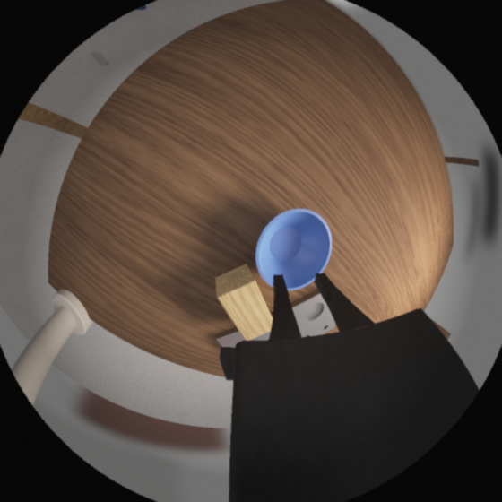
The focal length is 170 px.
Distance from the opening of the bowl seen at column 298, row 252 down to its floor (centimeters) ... 3.2
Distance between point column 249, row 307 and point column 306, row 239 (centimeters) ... 10.7
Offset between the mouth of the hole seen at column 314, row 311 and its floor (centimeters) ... 0.6
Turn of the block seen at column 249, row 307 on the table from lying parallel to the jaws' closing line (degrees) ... 68
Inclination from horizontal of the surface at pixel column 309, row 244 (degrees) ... 47
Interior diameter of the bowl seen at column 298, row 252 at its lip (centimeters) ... 8.7
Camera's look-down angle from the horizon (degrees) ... 68
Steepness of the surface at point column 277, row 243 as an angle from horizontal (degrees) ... 0
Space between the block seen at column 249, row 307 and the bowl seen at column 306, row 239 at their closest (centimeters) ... 0.8
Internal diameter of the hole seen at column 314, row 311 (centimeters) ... 3.8
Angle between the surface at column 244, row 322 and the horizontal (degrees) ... 0
